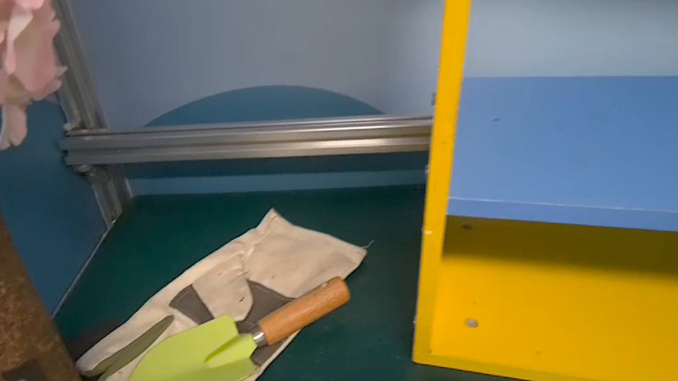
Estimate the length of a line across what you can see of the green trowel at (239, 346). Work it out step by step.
Real span: about 5.2 cm
Edge pixels: (228, 317), (251, 374)
Span in the image = sqrt((251 - 228)^2 + (374 - 317)^2) = 61 px
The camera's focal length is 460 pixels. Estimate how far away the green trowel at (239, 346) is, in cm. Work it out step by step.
Distance = focal length * real span / span in the image = 460 * 5.2 / 61 = 39.2 cm
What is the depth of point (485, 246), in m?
0.435
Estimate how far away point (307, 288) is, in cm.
42.6
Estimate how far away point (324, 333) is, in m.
0.394
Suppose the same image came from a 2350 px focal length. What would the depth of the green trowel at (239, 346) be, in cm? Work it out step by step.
Distance = focal length * real span / span in the image = 2350 * 5.2 / 61 = 200.3 cm
